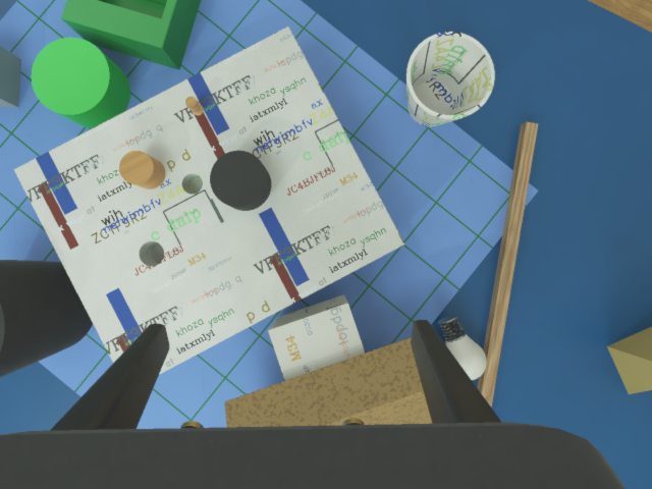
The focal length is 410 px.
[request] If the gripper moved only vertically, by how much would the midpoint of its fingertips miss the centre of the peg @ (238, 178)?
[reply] 0.07 m
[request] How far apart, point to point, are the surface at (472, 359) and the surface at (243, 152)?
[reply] 0.19 m
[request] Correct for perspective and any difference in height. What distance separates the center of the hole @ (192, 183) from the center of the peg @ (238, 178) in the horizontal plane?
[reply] 0.03 m
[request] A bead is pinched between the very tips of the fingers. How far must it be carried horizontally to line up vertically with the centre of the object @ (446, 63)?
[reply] 0.16 m
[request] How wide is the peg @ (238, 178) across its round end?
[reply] 0.03 m
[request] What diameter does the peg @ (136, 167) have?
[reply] 0.02 m
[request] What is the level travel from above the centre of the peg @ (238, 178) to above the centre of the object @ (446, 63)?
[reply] 0.14 m
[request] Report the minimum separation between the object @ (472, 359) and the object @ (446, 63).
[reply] 0.13 m
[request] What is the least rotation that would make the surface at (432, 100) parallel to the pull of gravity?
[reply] 90 deg
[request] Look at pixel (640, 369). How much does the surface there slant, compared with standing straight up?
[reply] 0 deg
